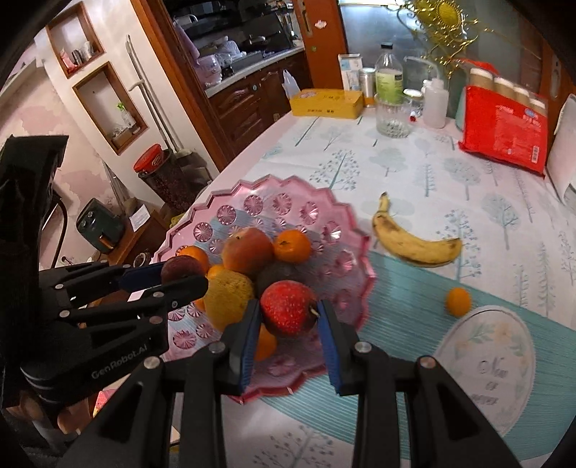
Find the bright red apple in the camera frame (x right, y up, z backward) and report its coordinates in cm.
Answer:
(0.0, -3.1, -10.9)
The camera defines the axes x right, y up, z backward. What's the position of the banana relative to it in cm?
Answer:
(15.4, 0.7, -23.8)
